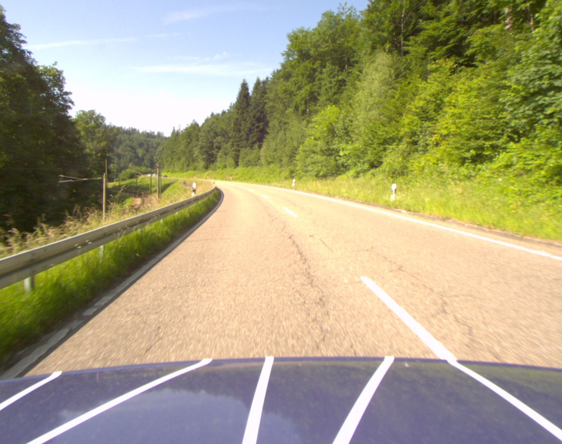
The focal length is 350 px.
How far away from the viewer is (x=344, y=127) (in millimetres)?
33971

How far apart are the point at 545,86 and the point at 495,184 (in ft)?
11.4

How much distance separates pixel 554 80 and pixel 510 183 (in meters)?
3.42

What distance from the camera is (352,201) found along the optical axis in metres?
19.1

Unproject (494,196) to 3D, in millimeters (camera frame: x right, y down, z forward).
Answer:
(6879, -874, 11623)

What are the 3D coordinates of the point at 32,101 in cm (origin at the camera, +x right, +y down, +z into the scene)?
(-2937, -1415, 3946)

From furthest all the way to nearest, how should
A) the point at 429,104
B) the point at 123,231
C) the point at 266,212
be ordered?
the point at 429,104 → the point at 266,212 → the point at 123,231

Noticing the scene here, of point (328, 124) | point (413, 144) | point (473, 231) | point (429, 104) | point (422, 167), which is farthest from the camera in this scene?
point (328, 124)

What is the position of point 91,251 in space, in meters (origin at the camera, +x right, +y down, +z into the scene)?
(-3.05, 0.47, 5.70)

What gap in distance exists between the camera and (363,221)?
12.1 m

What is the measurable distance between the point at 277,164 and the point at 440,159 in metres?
48.0

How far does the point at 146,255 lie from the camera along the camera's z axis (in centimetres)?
728

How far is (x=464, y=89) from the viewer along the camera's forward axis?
639 inches

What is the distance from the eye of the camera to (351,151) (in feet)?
89.0

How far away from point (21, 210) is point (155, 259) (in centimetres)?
3571

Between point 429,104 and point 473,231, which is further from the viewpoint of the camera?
point 429,104

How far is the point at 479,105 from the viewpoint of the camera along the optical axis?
48.3 ft

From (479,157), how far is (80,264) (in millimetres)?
14095

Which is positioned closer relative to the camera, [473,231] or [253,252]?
[253,252]

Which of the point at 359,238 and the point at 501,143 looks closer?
the point at 359,238

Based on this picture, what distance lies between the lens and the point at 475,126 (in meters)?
14.2

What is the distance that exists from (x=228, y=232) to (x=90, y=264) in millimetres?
5275

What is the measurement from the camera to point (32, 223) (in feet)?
123
